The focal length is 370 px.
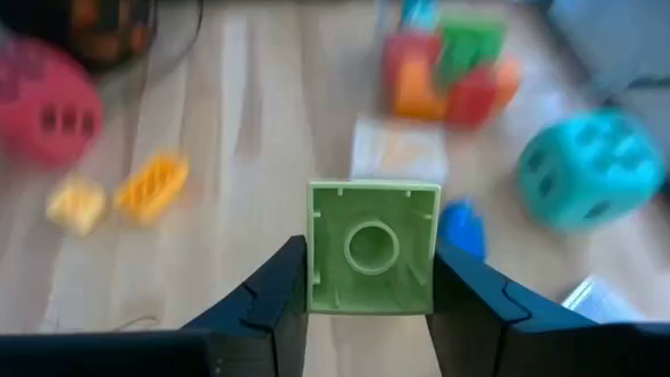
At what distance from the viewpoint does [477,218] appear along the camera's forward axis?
32.3 cm

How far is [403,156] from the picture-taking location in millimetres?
369

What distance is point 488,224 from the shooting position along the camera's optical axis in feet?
1.167

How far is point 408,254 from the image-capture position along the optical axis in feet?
0.301

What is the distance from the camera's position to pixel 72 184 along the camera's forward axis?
0.322 meters

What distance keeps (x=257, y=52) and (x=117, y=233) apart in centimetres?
27.3

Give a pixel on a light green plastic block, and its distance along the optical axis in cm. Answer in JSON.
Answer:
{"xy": [371, 246], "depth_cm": 9.2}

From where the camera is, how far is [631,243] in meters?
0.354

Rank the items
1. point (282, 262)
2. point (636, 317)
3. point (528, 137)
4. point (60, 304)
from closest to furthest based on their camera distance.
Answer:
point (282, 262)
point (60, 304)
point (636, 317)
point (528, 137)

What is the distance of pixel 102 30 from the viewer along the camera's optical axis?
0.369 m

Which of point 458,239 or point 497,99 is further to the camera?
point 497,99

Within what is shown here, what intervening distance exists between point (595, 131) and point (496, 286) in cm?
32.3

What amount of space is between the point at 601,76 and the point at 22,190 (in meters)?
0.656

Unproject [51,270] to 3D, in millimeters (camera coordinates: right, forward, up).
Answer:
(-234, 302, -68)

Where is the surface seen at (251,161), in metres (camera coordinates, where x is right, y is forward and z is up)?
(-0.085, 0.376, 0.027)

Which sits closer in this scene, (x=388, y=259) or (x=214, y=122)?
(x=388, y=259)

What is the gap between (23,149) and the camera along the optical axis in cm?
31.9

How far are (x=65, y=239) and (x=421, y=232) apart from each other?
1.128ft
